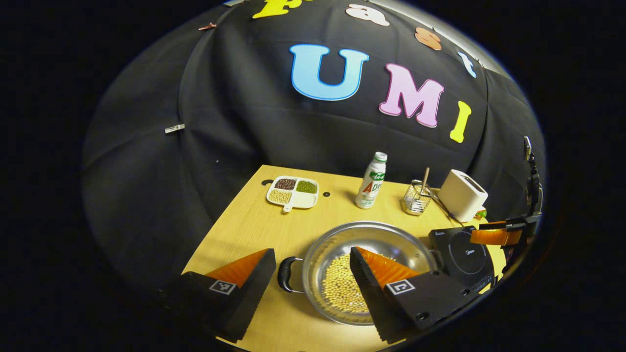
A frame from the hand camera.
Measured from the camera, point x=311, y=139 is 648 millimetres away.
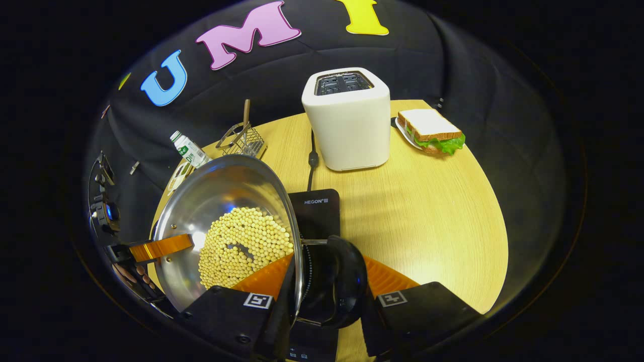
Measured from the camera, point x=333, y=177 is 298 millimetres away.
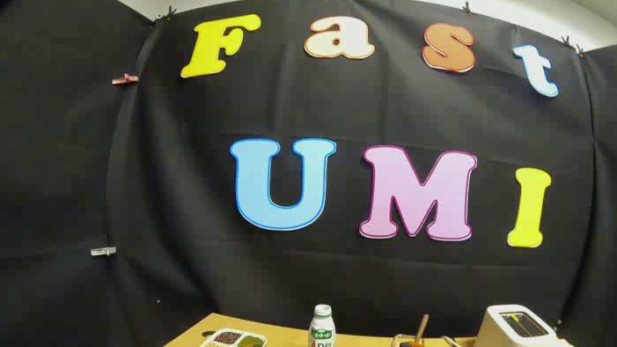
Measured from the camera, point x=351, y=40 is 859 millimetres away.
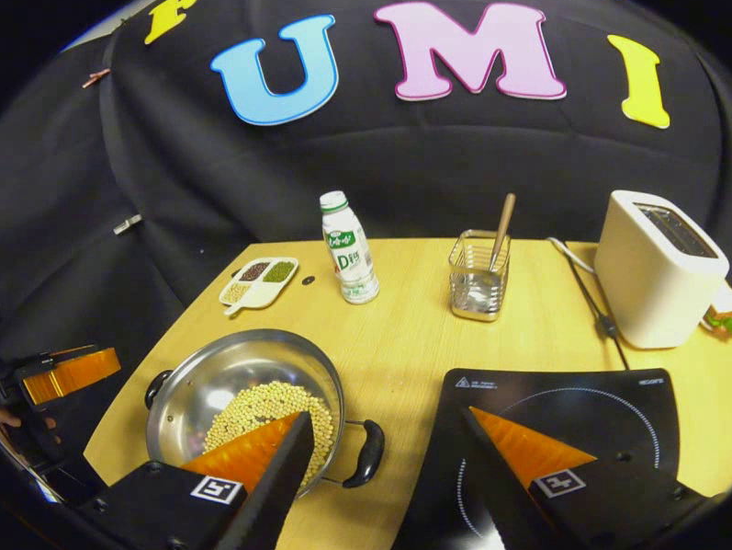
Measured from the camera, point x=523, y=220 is 647 millimetres away.
